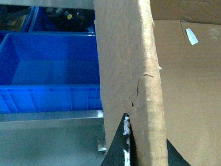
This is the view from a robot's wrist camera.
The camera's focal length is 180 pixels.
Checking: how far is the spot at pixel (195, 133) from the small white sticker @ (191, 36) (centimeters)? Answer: 16.9 centimeters
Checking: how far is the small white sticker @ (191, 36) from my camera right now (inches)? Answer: 12.4 inches
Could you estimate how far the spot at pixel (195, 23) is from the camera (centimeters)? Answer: 32.5 centimeters
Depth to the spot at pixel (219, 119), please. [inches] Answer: 10.8 inches
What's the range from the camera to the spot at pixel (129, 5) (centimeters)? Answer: 8.4 centimeters
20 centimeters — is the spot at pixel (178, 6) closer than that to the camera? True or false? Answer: false
